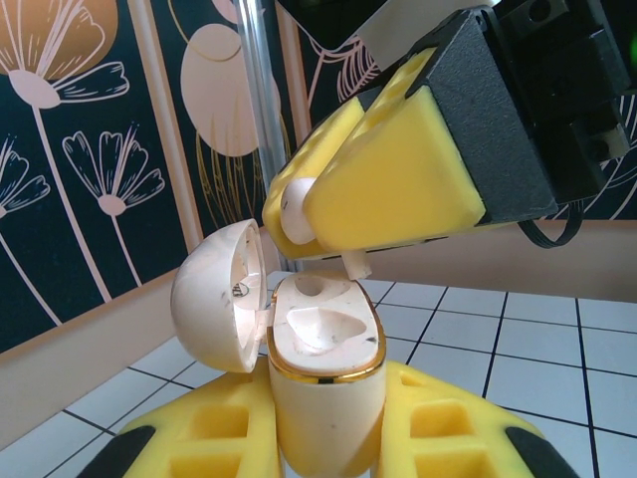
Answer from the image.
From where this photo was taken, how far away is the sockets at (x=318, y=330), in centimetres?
8.1 cm.

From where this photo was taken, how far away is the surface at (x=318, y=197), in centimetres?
9.2 cm.

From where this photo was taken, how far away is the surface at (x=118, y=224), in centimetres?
59.2 cm.

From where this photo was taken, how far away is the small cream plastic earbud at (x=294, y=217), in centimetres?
9.8 cm.

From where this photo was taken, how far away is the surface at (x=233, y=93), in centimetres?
79.8 cm.

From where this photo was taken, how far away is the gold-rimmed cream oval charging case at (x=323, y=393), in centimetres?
6.3 cm.

